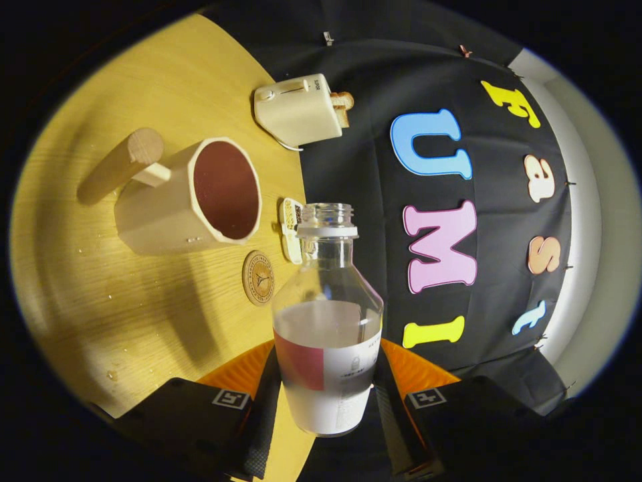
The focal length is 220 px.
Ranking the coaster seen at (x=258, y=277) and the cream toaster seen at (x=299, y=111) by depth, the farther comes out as the cream toaster.
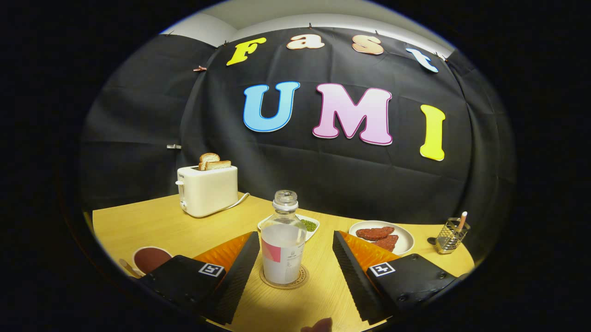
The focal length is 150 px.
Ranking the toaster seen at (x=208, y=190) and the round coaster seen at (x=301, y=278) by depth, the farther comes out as the toaster.
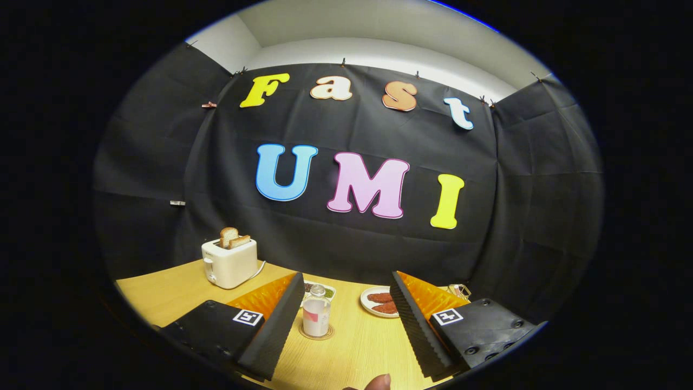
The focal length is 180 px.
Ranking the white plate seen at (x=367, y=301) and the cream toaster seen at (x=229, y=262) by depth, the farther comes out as the white plate.
